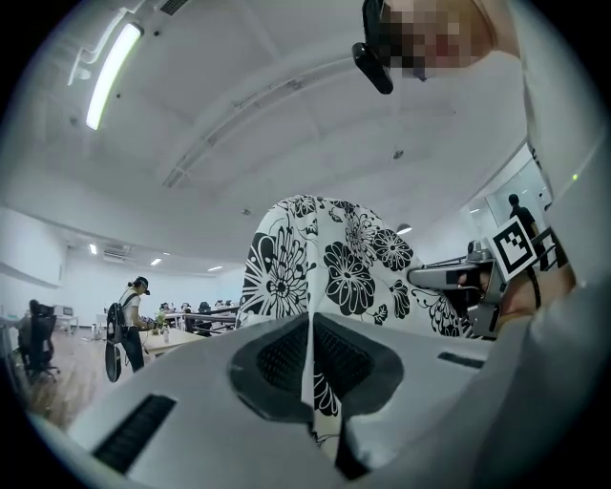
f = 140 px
How far away from the viewer does the surface at 412,129 sit? [m] Return JSON.

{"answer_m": 2.0}

camera distance: the surface at 327,163 less than the surface at 308,185? Return JSON.

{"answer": true}

how far is the surface at 327,163 from the surface at 405,143 in real life
[m] Return JSON.

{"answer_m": 1.8}

How far from the surface at 218,192 is the surface at 412,129? [m] Return JSON.

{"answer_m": 4.5}

